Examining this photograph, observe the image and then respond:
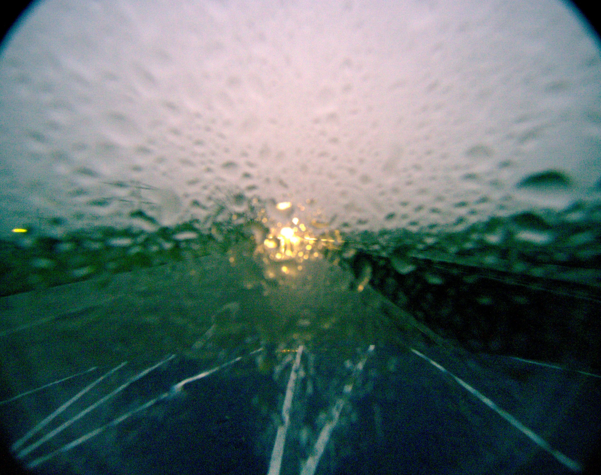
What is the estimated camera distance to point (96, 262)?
25.4 meters

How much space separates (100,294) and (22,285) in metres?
6.53

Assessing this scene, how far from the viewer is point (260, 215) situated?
2434 inches

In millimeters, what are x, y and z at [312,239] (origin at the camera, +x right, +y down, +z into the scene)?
(2718, -142, 53621)

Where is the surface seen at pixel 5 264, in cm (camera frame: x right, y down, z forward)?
(-3330, 281, 2373)

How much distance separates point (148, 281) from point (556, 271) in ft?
39.2

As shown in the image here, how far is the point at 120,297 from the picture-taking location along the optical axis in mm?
6676

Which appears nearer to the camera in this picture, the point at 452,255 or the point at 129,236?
the point at 452,255

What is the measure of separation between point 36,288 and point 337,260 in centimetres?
1456

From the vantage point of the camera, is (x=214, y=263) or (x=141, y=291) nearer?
(x=141, y=291)

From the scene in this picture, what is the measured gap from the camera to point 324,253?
2019cm

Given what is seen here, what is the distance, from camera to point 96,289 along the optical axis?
807cm

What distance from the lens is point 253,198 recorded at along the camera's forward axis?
54788 millimetres

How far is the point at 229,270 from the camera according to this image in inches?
463

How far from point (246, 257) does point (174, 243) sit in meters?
58.5

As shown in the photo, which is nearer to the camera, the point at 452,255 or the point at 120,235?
the point at 452,255

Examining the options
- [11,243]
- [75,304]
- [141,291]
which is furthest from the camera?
[11,243]

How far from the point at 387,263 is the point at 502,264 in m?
4.34

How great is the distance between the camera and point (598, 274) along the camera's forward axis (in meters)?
2.40

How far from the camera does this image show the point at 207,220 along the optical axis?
5167 centimetres

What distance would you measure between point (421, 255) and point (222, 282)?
7.09m

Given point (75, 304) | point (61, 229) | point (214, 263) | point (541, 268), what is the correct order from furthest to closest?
point (61, 229) → point (214, 263) → point (75, 304) → point (541, 268)

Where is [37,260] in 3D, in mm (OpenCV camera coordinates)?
(-34147, 2707, 27308)
